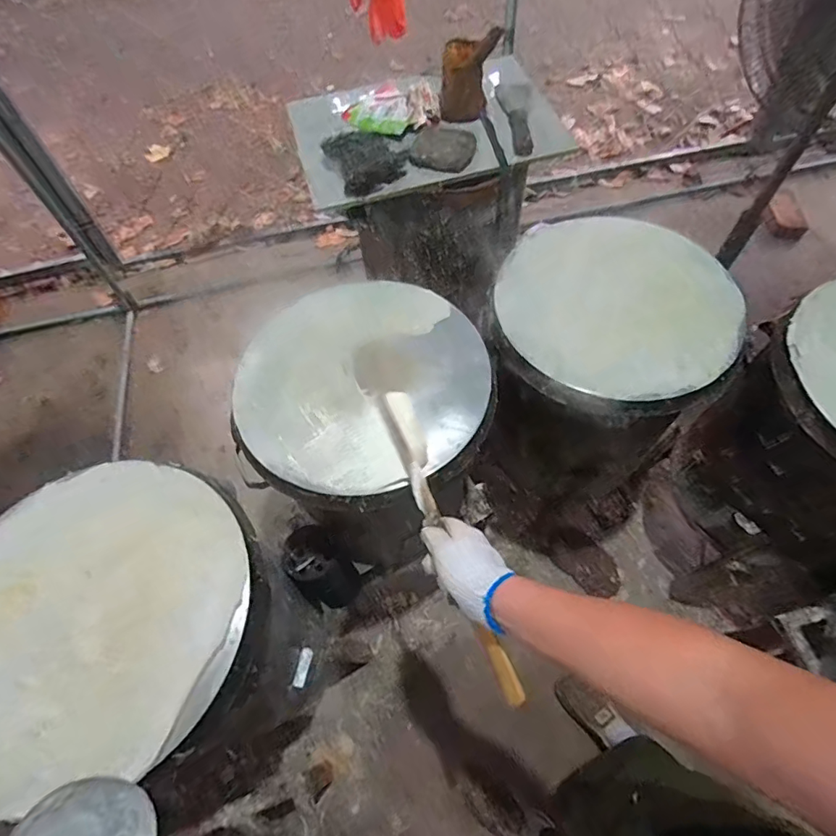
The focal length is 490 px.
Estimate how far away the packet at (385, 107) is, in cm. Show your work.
Opposite edges: (342, 120), (438, 96)
Physical span ≈ 19.1 cm
Span in the image = √((438 - 342)² + (120 - 96)²) = 99 px
Distance from the camera = focal length × physical span / span in the image = 490 × 19.1 / 99 = 94.5 cm
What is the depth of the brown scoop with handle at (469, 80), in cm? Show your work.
Opposite edges: (492, 27), (468, 123)
Physical span ≈ 18.0 cm
Span in the image = √((492 - 468)² + (123 - 27)²) = 99 px
Distance from the camera = focal length × physical span / span in the image = 490 × 18.0 / 99 = 89.1 cm
